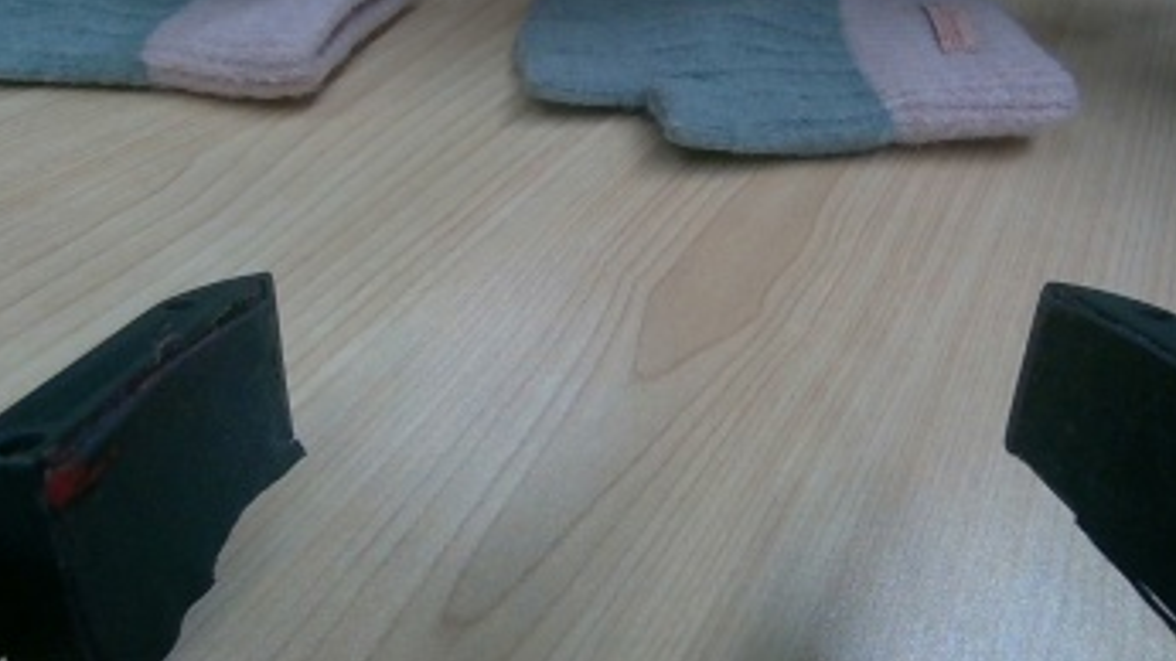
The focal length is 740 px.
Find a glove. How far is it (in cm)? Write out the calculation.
Location: (802, 66)
Edges: (515, 52), (1070, 84)
Span in pixels = sqrt((1070 - 515)^2 + (84 - 52)^2) = 556 px
Physical span: about 15.6 cm
Depth = focal length * physical span / span in pixels = 740 * 15.6 / 556 = 20.8 cm
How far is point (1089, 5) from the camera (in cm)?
28.6
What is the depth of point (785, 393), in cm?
15.0
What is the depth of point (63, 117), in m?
0.205
